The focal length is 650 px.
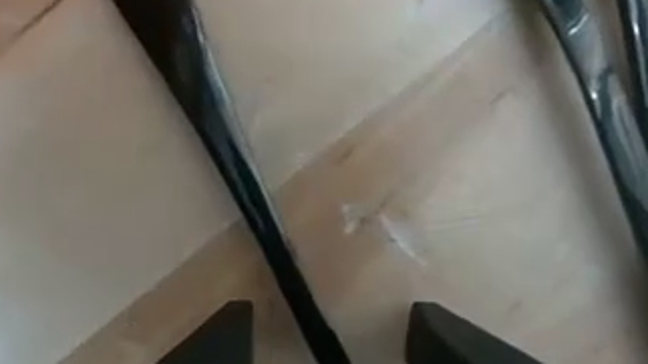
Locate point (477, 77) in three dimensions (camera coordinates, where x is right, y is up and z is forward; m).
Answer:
(0.024, 0.016, 0.106)

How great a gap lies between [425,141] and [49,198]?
6.2 centimetres

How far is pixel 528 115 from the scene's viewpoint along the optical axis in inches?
4.20

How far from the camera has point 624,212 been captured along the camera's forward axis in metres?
0.108

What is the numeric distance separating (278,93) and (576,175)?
49 millimetres

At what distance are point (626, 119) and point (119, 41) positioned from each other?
0.265 feet

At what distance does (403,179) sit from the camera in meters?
0.107

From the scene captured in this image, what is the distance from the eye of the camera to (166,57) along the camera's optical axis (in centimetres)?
10.2

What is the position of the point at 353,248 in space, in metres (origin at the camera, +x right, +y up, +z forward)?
(0.005, -0.011, 0.107)

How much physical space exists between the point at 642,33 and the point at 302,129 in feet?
0.179

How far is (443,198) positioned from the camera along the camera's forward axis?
10.7 centimetres

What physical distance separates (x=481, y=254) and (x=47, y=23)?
79 mm

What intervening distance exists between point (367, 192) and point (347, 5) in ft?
0.097

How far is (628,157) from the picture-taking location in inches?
4.17

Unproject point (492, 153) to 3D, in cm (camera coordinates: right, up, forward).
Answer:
(2.7, 0.4, 10.7)

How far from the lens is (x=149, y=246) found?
105 millimetres

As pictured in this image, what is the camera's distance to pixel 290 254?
10.5 cm

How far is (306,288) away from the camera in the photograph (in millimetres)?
106
